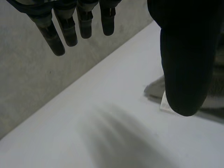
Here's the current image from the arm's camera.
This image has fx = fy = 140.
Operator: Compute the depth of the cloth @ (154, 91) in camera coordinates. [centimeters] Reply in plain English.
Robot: The estimated depth of the cloth @ (154, 91) from the camera is 29.6 cm.
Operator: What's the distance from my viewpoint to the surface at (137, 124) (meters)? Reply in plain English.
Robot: From where the picture was taken, the surface at (137, 124) is about 0.248 m away.
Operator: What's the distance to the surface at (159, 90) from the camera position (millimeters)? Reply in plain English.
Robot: Along the camera's viewing axis, the surface at (159, 90) is 289 mm out.
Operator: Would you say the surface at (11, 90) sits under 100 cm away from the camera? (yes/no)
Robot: Yes
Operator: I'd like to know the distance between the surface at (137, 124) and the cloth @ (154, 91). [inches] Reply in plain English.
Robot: The surface at (137, 124) and the cloth @ (154, 91) are 3.5 in apart.
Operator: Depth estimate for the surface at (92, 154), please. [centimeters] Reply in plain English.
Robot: The surface at (92, 154) is at a depth of 24.5 cm.
